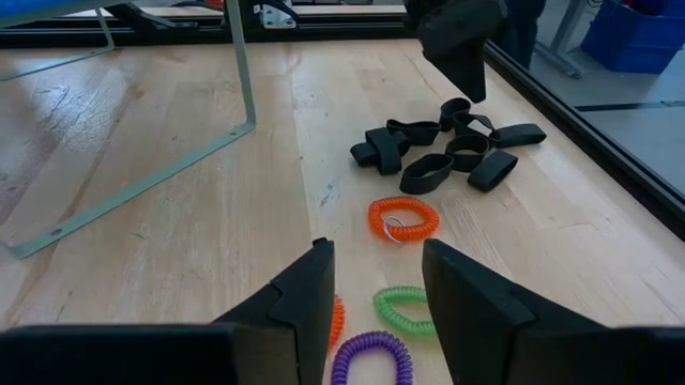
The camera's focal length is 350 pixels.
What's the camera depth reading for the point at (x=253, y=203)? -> 29.1 cm
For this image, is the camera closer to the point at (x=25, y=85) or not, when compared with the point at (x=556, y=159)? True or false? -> False
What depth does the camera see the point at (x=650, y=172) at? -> 31.0 cm
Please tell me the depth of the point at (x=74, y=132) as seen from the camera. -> 35.4 cm
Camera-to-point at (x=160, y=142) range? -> 34.7 cm
